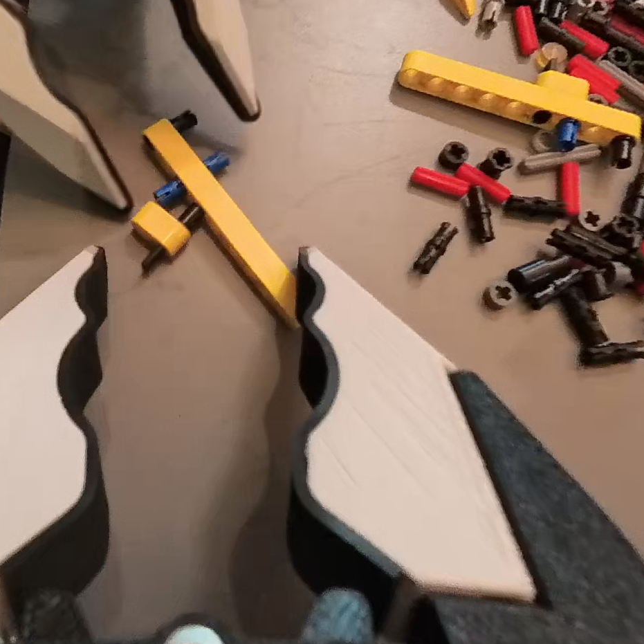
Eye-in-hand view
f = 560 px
### Figure out the depth difference between the spot at (472, 242) and the closer spot at (215, 539)
Report lengths in cm. Leave out the unit.
3.6

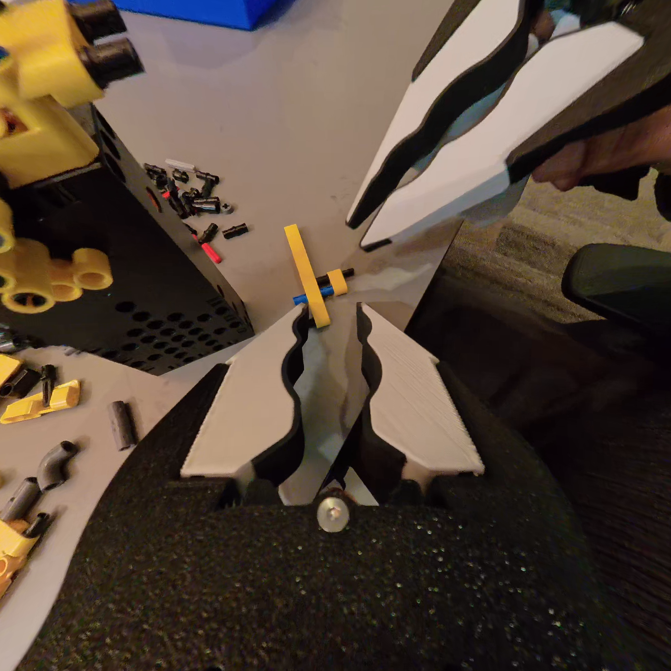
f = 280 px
### Figure out the depth difference between the spot at (553, 191) and the closer spot at (136, 328)
Report lengths in cm. Leave out the unit.
99.5

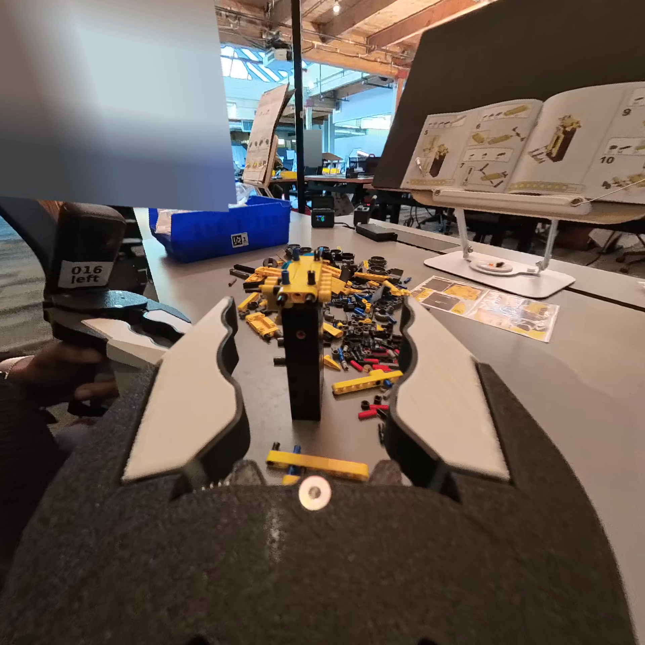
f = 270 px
### Figure out the depth difference between the spot at (501, 366) and the closer spot at (322, 292)
Report lengths in cm. Leave out the unit.
11.7

